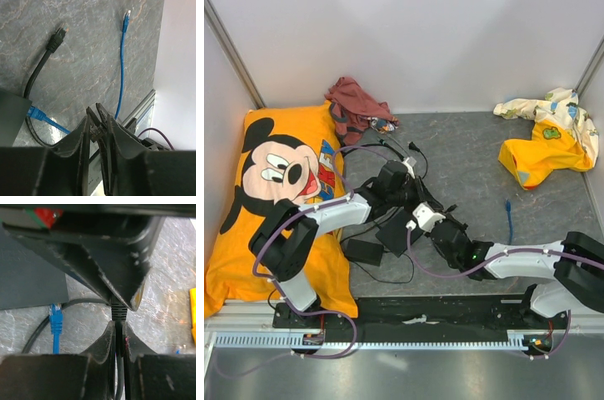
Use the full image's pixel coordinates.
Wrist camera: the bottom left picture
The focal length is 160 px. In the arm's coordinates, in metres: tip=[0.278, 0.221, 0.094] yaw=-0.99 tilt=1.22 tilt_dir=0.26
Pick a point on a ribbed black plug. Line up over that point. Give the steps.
Ribbed black plug: at (119, 311)
Going straight down, the gripper lands at: (80, 329)
Error right in the picture ≈ -0.022 m (measured parallel to the ground, though from here the point appears right of the landing spot)
Error up in the picture ≈ 0.007 m
Picture right, in the arm's axes = (cos(yaw), sin(yaw)) = (cos(-0.99), sin(-0.99)) = (0.549, -0.836)
Picture up, in the arm's axes = (-sin(yaw), cos(yaw)) = (0.836, 0.549)
Move = error right × picture right + error up × picture up = -0.022 × (0.549, -0.836) + 0.007 × (0.836, 0.549) = (-0.006, 0.022) m
Goal = tip + move = (0.278, 0.221) + (-0.006, 0.022) = (0.272, 0.243) m
Distance to move = √((-0.006)² + 0.022²) = 0.023 m
Already lined up (within 0.02 m)? 0.023 ≥ 0.02, so no
